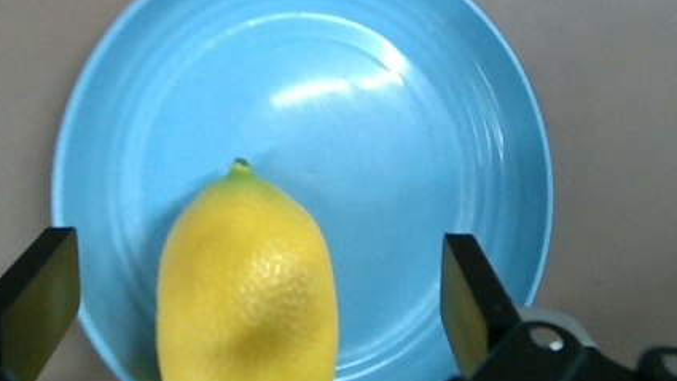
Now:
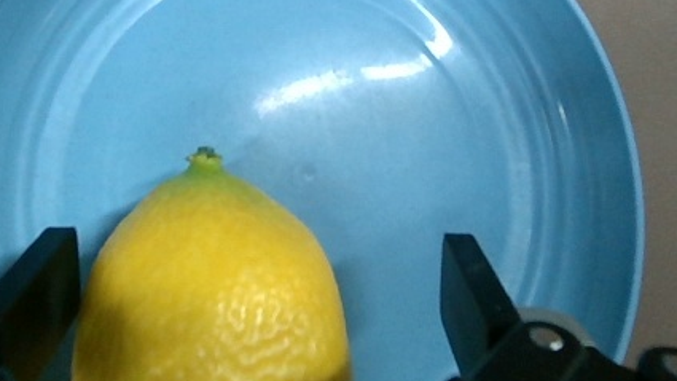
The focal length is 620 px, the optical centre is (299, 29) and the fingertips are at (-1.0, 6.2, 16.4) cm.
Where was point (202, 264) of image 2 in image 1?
[241, 238]
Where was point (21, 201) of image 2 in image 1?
[113, 194]
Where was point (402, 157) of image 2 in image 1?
[378, 159]
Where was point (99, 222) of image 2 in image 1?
[166, 207]
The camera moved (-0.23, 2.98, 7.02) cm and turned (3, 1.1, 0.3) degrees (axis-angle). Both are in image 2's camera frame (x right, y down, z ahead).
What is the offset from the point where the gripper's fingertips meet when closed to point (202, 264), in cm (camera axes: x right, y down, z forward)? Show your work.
In image 1: (241, 238)
Lens distortion: small
Corrected for the turn = (241, 238) rotated by (-3, -1.1, -0.3) degrees = (229, 276)
Disparity in x = 229 - 202 = 27 px
Pixels from centre = 229 - 299 = -70 px
Depth = (focal length * move right - pixels from centre * move ahead) / disparity = (620 * (-0.23) - (-70) * 7.02) / 27 = (-142.6 - (-491.4)) / 27 = 348.8 / 27 = 12.9 cm
Right of the camera = (x - centre x) * depth / focal length = (202 - 299) * 12.9 / 620 = -2.0 cm
Down from the camera = (y - centre y) * depth / focal length = (264 - 29) * 12.9 / 620 = 4.9 cm
Offset = (right, down, depth) - fingertips = (-2.0, 4.9, 12.9) - (-1.0, 6.2, 16.4) = (-1.0, -1.3, -3.5) cm
Would the fingertips close on that exact spot? maybe
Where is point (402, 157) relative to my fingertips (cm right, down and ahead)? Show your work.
In image 1: (378, 159)
Lens distortion: small
Corrected for the turn = (378, 159) rotated by (-3, -1.1, -0.3) degrees = (368, 193)
Disparity in y = 193 - 157 = 36 px
Pixels from centre = 193 - 29 = 164 px
Depth = (focal length * move down - pixels from centre * move ahead) / disparity = (620 * 2.98 - 164 * 7.02) / 36 = (1847.6 - 1151.28) / 36 = 696.32 / 36 = 19.3 cm
Right of the camera = (x - centre x) * depth / focal length = (402 - 299) * 19.3 / 620 = 3.2 cm
Down from the camera = (y - centre y) * depth / focal length = (157 - 29) * 19.3 / 620 = 4.0 cm
Offset = (right, down, depth) - fingertips = (3.2, 4.0, 19.3) - (-1.0, 6.2, 16.4) = (4.2, -2.2, 2.9) cm
Would the fingertips close on that exact spot? no
